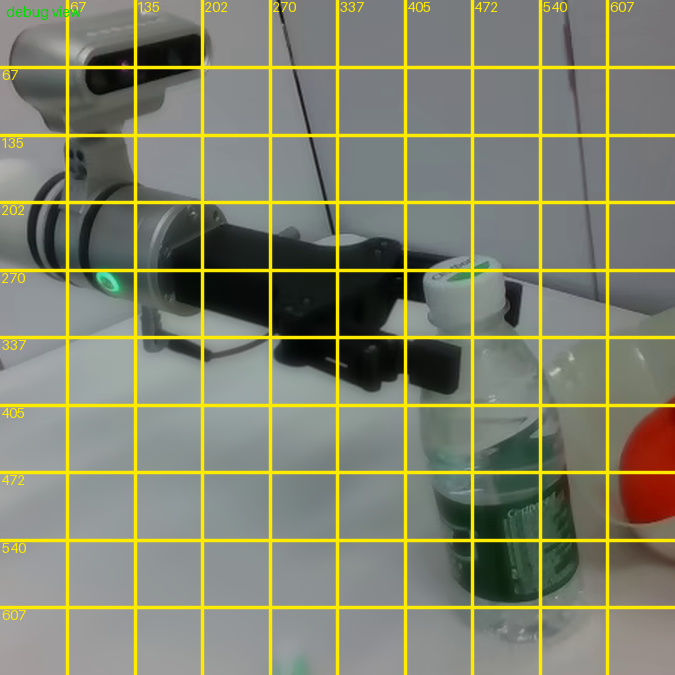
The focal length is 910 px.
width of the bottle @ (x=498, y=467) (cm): 5.7
